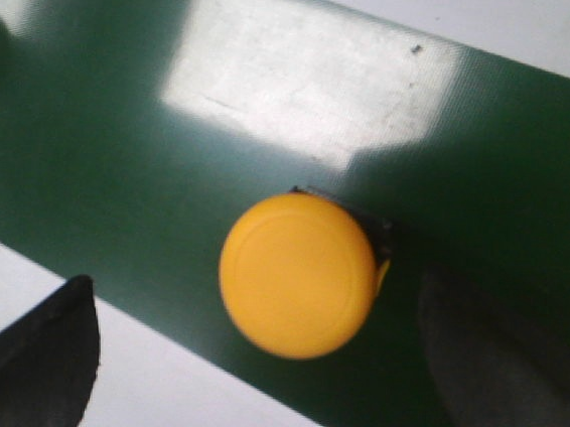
**Determine the left-right offset of the yellow button from the fingertips. Measure in inches.**
right by 0.3

